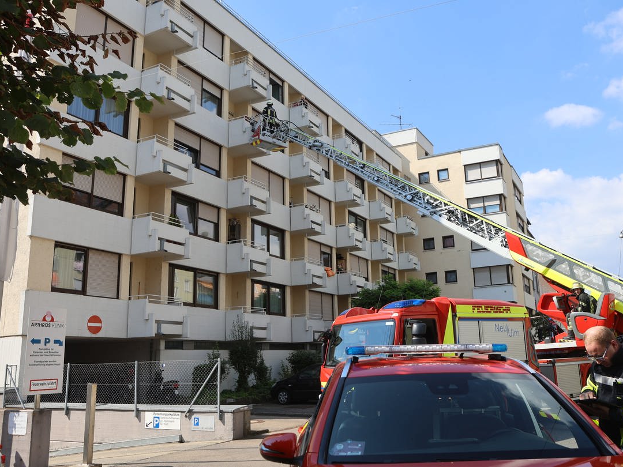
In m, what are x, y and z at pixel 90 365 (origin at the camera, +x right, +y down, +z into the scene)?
(-6.21, 3.74, 16.55)

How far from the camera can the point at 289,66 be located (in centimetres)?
3166

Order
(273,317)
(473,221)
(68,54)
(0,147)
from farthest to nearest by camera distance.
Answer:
1. (273,317)
2. (473,221)
3. (68,54)
4. (0,147)

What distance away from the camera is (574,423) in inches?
121

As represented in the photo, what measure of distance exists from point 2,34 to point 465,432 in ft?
16.1

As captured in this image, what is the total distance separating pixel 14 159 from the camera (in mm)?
5355

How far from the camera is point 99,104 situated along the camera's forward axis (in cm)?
541

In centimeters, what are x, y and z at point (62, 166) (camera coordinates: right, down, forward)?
(-235, -64, 556)

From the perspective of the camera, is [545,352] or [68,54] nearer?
[68,54]

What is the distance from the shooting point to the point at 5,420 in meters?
11.0

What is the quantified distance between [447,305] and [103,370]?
11.1m

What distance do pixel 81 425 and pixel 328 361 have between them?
7784 mm

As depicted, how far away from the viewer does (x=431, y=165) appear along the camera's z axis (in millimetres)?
45124

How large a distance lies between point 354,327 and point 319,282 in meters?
18.2

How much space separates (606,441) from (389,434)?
113 cm

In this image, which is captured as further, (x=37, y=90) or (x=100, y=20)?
(x=100, y=20)

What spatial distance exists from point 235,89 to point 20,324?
14.0m

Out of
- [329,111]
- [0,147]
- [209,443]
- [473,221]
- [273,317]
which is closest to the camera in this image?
[0,147]

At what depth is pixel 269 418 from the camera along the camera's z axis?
17071 millimetres

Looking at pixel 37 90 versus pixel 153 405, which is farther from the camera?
pixel 153 405

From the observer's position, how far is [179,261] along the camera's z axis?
2209cm

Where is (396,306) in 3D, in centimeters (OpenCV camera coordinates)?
(160, 137, 1065)

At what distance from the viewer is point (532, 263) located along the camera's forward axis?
628 inches
